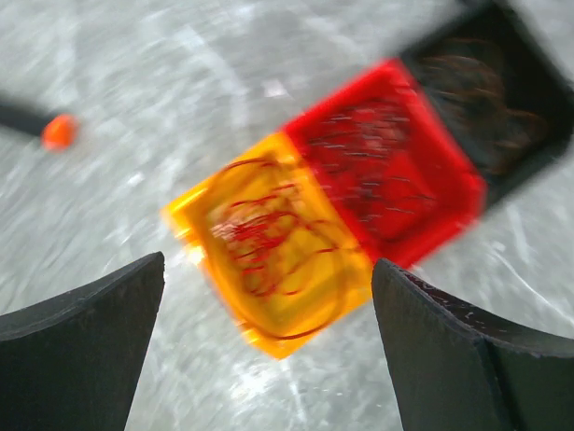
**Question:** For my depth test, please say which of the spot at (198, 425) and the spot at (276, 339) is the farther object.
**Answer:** spot at (198, 425)

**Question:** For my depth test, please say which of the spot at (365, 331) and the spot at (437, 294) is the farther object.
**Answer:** spot at (365, 331)

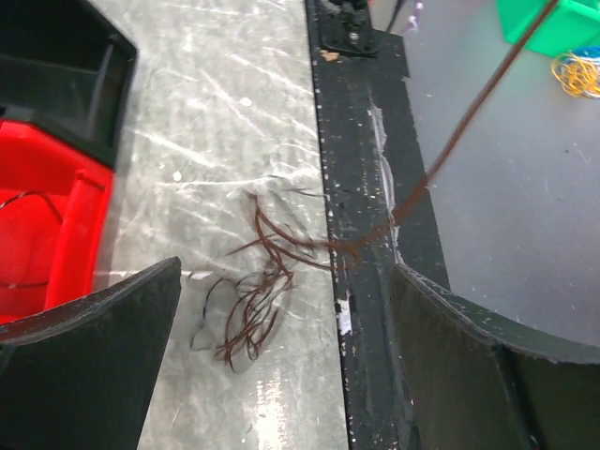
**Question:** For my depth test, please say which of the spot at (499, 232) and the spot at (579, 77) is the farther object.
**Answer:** spot at (579, 77)

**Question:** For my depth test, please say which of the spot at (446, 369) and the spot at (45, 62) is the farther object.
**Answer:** spot at (45, 62)

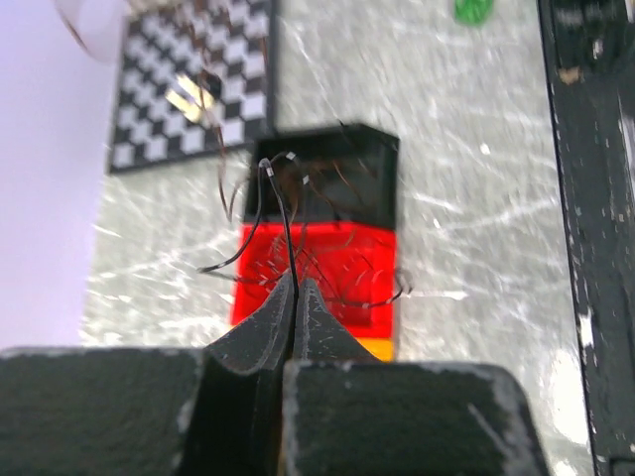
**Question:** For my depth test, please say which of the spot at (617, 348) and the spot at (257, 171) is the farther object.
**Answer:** spot at (257, 171)

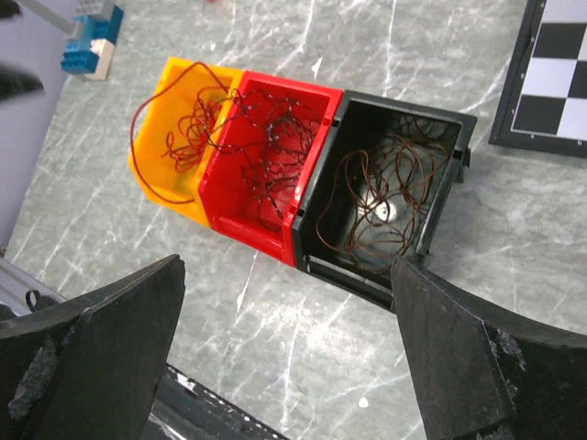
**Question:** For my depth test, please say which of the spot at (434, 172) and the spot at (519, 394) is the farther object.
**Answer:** spot at (434, 172)

